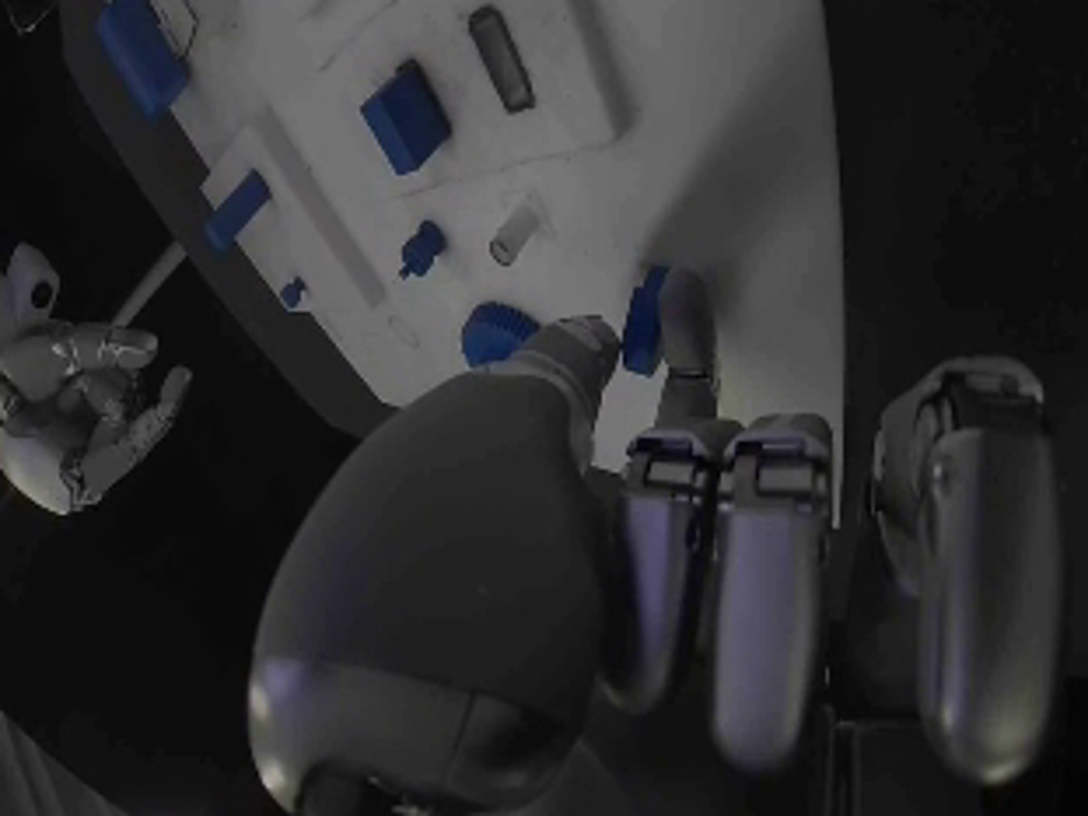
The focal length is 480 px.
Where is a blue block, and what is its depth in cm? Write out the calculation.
Location: (404, 110)
Endpoints: (388, 85), (427, 156)
Apparent size = sqrt((427 - 388)^2 + (156 - 85)^2) = 81 px
Actual size ≈ 2.0 cm
Depth = focal length * actual size / apparent size = 480 * 2.0 / 81 = 11.9 cm
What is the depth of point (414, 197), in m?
0.182
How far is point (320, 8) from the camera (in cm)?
13.0
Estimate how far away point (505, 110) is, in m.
0.123
